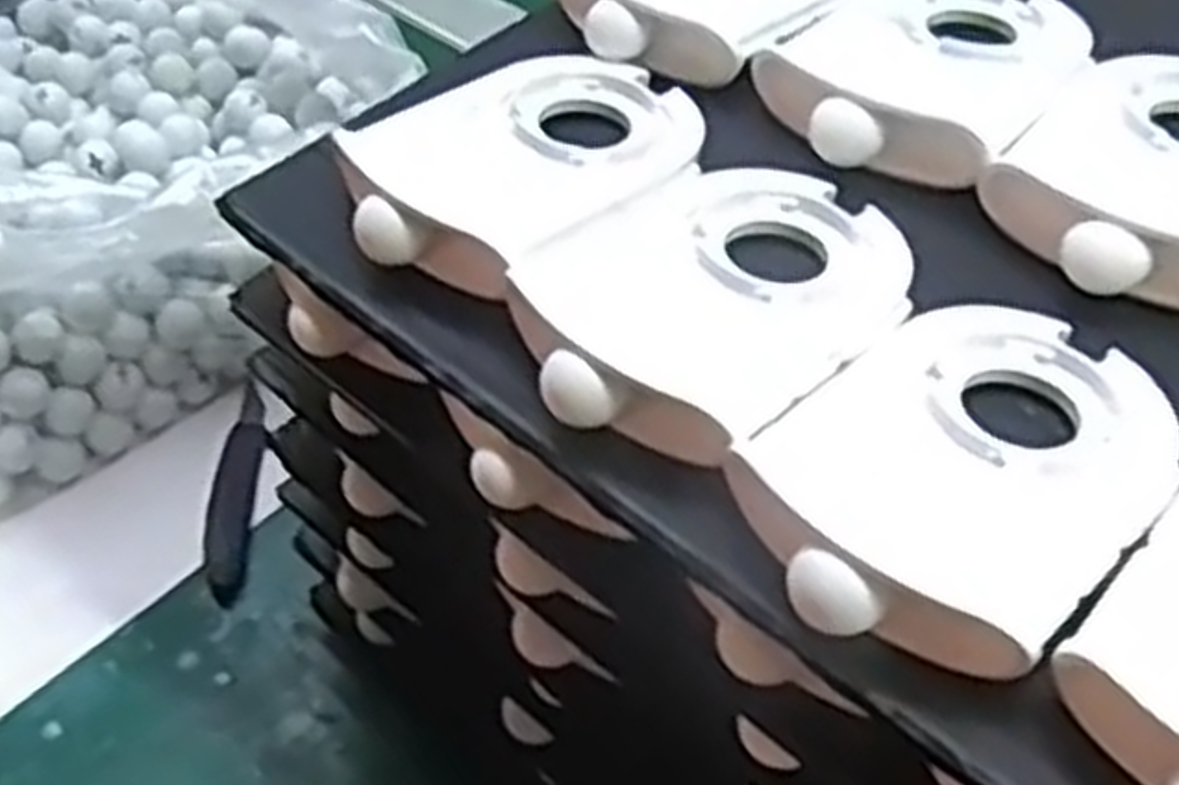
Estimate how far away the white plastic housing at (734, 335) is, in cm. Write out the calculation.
Edges: (542, 400), (894, 223)
Physical size ≈ 7.8 cm
Size in pixels = √((894 − 542)² + (400 − 223)²) = 394 px
Focal length ≈ 1440 px
Distance = focal length × physical size / size in pixels = 1440 × 7.8 / 394 = 28.5 cm
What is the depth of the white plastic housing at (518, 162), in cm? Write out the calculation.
Edges: (356, 245), (699, 108)
Physical size ≈ 8.1 cm
Size in pixels = √((699 − 356)² + (245 − 108)²) = 369 px
Distance = focal length × physical size / size in pixels = 1440 × 8.1 / 369 = 31.6 cm
